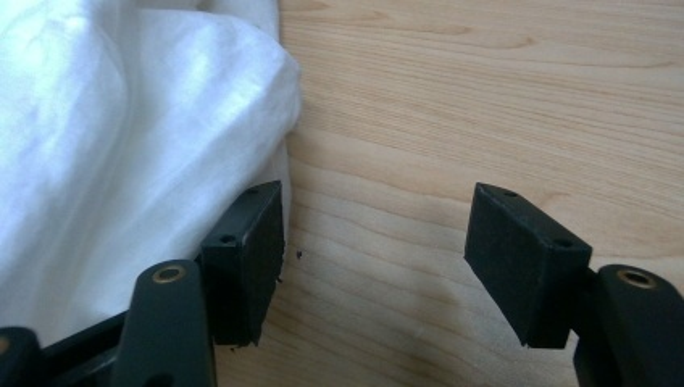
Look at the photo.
range delta the point at (620, 107) minus the point at (586, 191): 2 centimeters
the point at (544, 165) depth: 14 centimeters
depth difference (the point at (405, 223) farther than the point at (139, 265)): 5 centimeters
the point at (407, 371) z-depth: 11 centimeters
the point at (389, 350) depth (from camera): 11 centimeters
